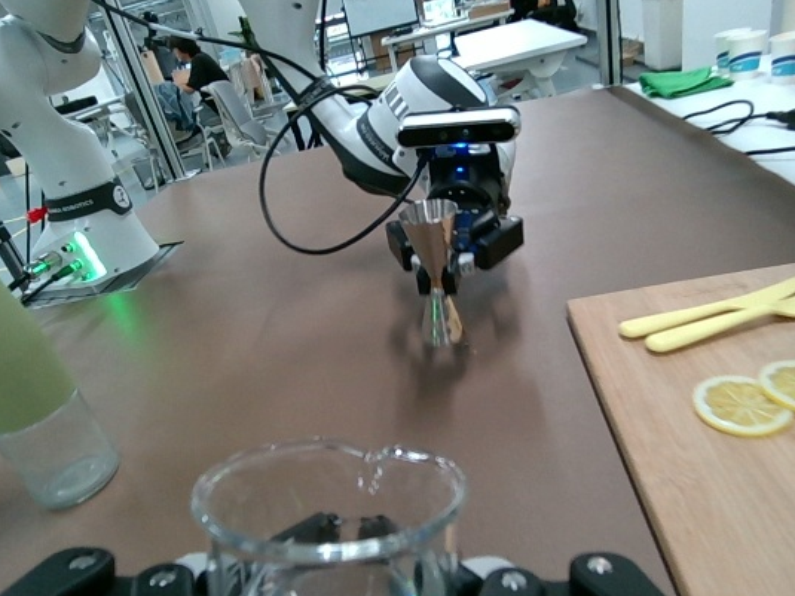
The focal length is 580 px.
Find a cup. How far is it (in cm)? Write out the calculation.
Position in the image: (333, 549)
Endpoints: (210, 555), (455, 555)
Apparent size = 455 − 210 = 245 px
True size ≈ 5.6 cm
Distance = focal length × true size ÷ apparent size = 580 × 5.6 ÷ 245 = 13.3 cm
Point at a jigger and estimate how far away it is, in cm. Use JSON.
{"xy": [425, 219], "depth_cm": 43.3}
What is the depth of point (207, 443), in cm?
50.8
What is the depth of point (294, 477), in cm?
17.3
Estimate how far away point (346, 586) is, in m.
0.12
